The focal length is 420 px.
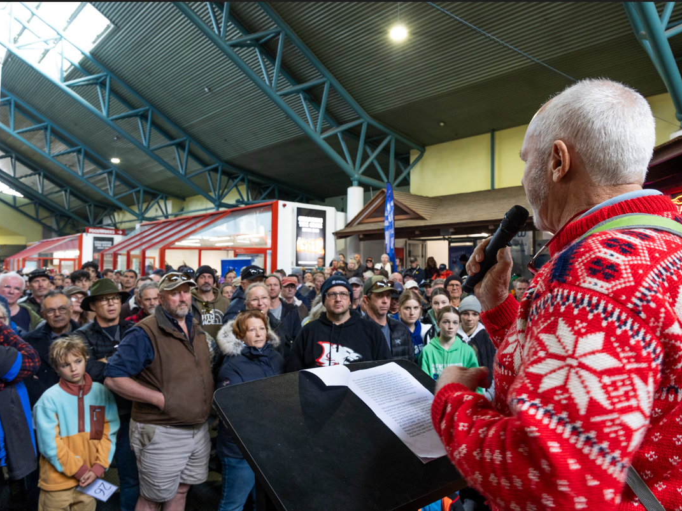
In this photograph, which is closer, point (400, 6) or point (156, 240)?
point (400, 6)

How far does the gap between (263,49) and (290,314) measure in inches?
340

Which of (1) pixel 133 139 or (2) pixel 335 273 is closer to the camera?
(2) pixel 335 273

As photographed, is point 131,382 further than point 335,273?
No

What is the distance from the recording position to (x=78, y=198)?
27.4 metres

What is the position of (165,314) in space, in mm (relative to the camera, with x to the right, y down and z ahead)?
(-1234, 413, 2983)

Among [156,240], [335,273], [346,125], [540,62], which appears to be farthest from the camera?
[156,240]

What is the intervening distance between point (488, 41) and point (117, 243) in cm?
1727

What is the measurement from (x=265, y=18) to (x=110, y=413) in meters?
10.00

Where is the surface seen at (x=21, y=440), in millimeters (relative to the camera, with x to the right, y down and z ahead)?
(-1959, 1138, 2597)

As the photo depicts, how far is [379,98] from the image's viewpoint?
11322mm

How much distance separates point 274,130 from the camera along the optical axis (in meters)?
14.1

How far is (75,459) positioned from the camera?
2.82 meters

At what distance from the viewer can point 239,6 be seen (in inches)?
397

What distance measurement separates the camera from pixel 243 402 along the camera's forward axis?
42.3 inches

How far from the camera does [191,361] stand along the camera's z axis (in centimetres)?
292

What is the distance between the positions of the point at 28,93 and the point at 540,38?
19.5 metres

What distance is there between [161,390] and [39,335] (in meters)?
1.66

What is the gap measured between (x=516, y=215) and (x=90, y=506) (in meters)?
3.28

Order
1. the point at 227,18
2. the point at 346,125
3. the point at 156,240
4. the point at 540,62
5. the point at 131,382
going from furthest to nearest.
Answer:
the point at 156,240 > the point at 346,125 > the point at 227,18 > the point at 540,62 > the point at 131,382

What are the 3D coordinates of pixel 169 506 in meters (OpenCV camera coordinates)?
(-1.15, 1.68, 2.84)

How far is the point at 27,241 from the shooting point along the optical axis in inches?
1184

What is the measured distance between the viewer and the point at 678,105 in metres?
6.62
